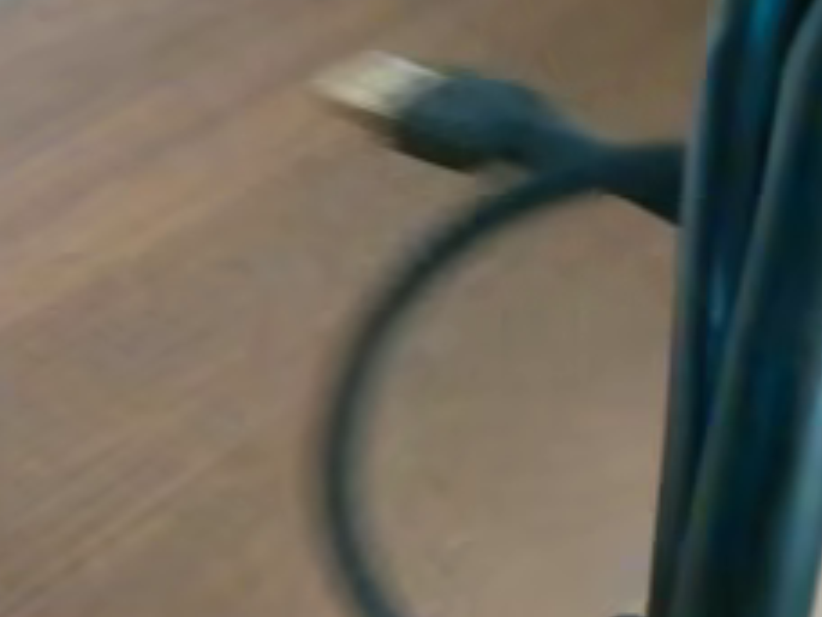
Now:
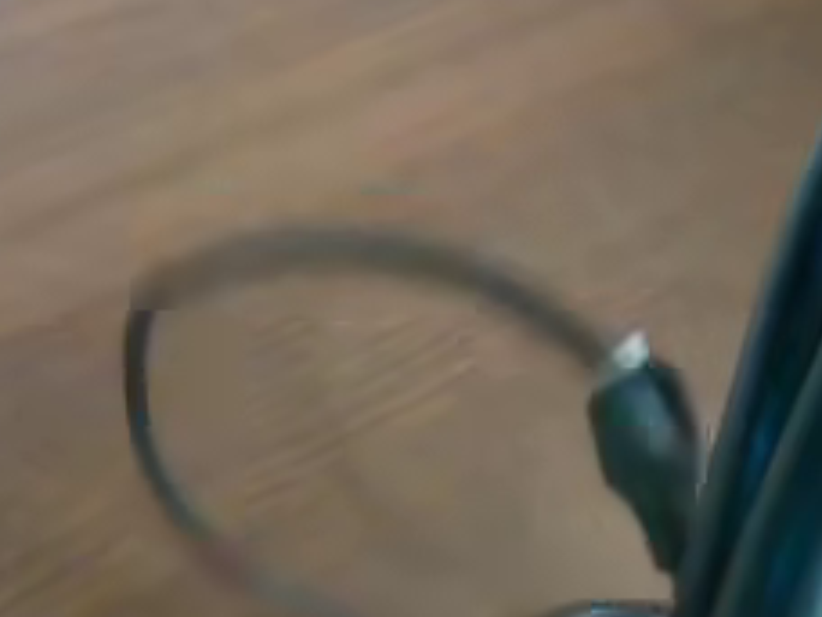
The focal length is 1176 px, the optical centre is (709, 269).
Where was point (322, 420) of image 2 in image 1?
[16, 568]
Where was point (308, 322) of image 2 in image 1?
out of view
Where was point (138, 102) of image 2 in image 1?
out of view
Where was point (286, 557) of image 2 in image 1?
out of view
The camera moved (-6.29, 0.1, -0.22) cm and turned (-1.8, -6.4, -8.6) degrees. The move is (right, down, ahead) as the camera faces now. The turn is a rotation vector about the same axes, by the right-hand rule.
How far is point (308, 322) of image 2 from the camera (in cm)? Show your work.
Match in image 1: out of view, so can't triangulate
Depth by eye ≈ 45.2 cm
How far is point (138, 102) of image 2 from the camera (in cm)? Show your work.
Match in image 1: out of view, so can't triangulate
Depth by eye ≈ 47.0 cm
